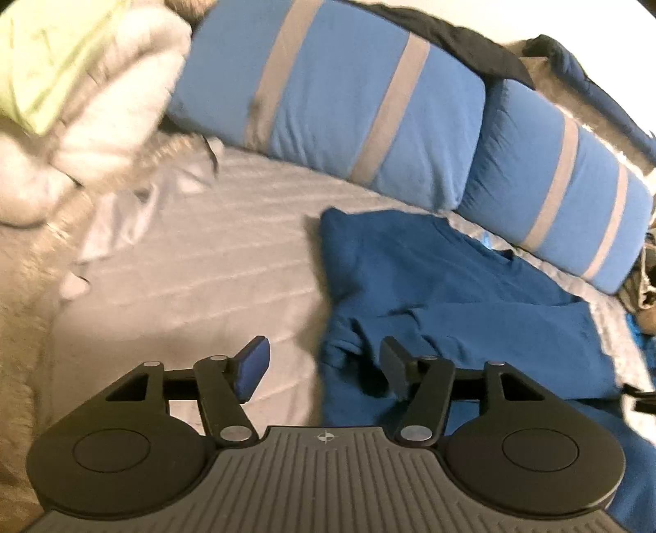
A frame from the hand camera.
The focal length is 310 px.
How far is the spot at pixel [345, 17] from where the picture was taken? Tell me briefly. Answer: Around 38.6 centimetres.
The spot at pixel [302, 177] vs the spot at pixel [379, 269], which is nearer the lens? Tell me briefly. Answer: It looks like the spot at pixel [379, 269] is nearer.
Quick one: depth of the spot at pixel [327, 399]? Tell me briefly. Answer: Somewhere near 23.8 centimetres.
